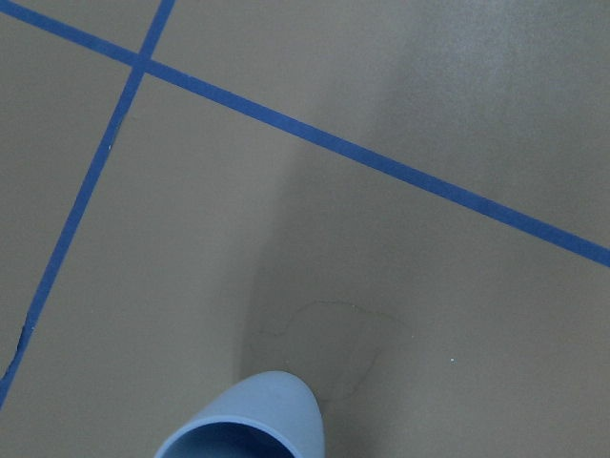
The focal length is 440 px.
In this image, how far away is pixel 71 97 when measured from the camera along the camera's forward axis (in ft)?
1.025

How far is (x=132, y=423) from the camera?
0.307 metres

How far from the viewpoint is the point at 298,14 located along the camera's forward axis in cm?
29.0

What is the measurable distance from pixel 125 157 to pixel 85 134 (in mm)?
35

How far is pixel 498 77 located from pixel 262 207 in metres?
0.169

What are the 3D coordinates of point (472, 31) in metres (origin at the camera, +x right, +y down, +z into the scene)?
(0.104, -0.123, 0.275)

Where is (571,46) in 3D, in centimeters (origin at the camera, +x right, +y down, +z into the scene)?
(16.2, -11.0, 26.6)

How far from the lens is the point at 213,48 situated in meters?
0.299

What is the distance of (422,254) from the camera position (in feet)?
0.913

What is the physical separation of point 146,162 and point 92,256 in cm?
7.7

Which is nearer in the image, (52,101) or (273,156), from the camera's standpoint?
(273,156)

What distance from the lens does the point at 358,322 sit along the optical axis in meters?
0.284

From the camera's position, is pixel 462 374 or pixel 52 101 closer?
pixel 462 374

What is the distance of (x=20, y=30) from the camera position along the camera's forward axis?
0.318m

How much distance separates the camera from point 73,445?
12.34 inches

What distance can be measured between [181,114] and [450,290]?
0.213 meters

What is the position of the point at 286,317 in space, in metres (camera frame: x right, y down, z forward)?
(-0.012, 0.059, 0.291)

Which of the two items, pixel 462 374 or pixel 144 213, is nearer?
pixel 462 374

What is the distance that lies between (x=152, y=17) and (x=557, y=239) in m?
0.302

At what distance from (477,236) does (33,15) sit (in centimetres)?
34.4

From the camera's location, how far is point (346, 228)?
0.286 metres
